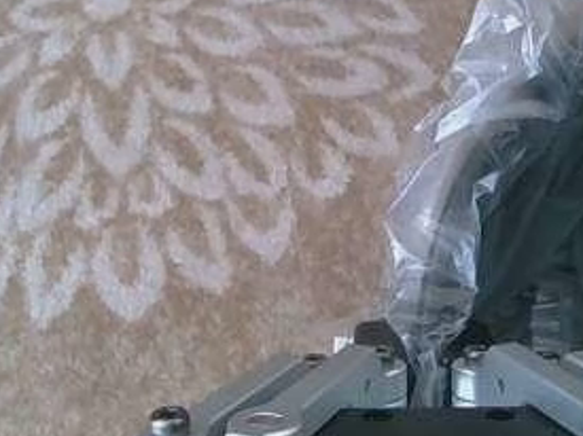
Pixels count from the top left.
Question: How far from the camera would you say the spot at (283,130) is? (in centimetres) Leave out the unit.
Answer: 53.2

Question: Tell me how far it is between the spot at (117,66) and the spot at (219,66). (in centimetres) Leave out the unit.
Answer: 6.5

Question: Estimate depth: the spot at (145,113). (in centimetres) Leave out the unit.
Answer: 53.7

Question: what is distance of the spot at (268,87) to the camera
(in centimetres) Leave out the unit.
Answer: 54.5

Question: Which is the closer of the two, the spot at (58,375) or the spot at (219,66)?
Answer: spot at (58,375)

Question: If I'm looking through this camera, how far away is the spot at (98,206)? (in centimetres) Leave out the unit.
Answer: 51.4

